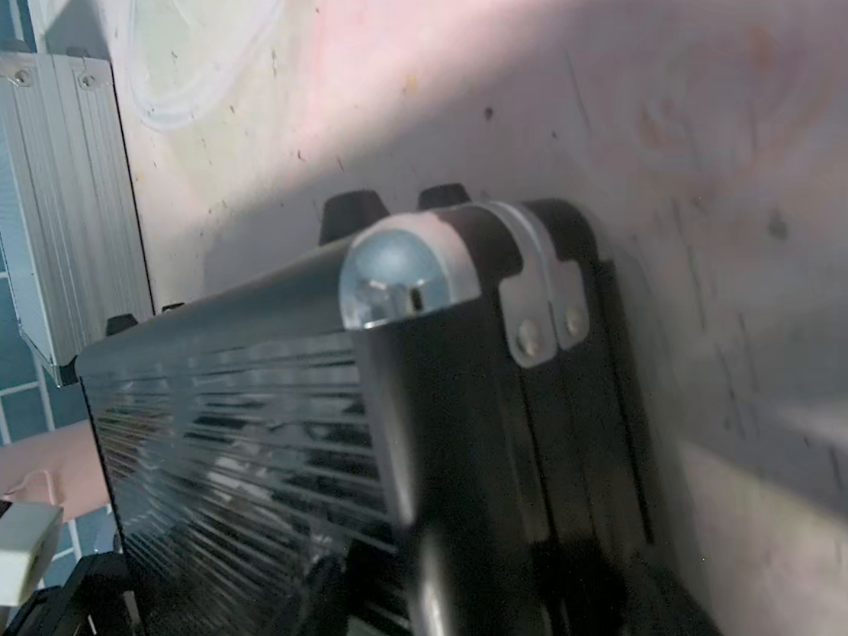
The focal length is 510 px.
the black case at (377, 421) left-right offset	Left 1.8 centimetres
